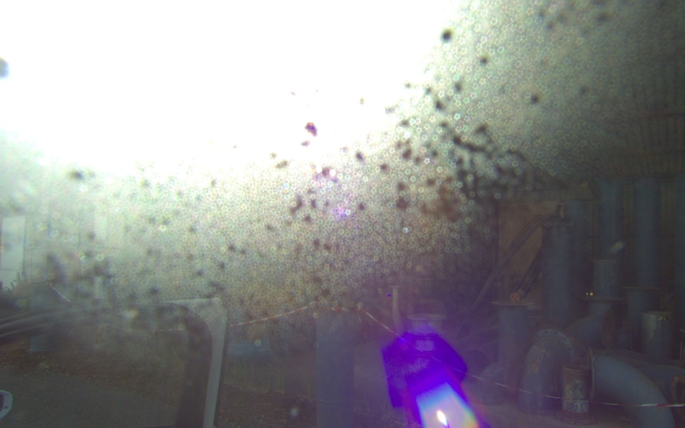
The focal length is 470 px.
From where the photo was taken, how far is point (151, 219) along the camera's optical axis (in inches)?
452

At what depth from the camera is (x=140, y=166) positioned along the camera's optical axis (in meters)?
18.4

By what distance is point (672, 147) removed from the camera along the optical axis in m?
12.5

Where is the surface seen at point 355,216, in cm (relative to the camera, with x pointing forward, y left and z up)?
(2229, -63, -14)

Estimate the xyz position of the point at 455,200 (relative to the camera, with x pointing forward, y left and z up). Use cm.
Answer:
(1929, -473, 54)

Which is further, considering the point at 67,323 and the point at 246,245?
the point at 67,323

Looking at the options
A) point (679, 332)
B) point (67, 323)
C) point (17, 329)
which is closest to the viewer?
point (679, 332)

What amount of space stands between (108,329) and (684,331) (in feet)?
26.9

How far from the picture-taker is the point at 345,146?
48.9ft

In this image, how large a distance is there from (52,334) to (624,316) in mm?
8411

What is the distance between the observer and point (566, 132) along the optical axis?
10.6 metres

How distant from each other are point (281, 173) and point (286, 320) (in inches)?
500

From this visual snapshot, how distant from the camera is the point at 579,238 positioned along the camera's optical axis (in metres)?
6.63

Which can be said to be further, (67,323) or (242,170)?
(242,170)

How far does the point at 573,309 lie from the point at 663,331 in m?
1.02

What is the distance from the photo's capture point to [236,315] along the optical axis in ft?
22.2

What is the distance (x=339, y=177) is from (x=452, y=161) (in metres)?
5.10

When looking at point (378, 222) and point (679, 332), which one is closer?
point (679, 332)

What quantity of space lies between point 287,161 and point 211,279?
796 centimetres

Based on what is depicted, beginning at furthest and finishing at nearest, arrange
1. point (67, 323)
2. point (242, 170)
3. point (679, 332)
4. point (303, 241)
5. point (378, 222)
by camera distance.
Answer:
1. point (378, 222)
2. point (242, 170)
3. point (303, 241)
4. point (67, 323)
5. point (679, 332)

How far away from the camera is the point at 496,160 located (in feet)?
49.5

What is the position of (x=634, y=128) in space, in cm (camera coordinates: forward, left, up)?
(1162, -741, 207)

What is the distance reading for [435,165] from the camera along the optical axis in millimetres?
16087
